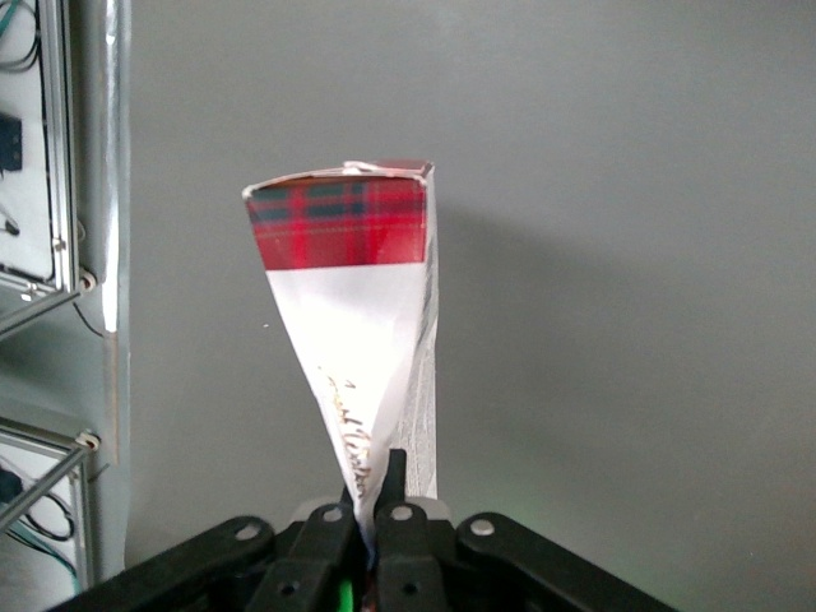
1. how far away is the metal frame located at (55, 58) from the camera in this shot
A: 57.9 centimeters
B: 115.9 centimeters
B
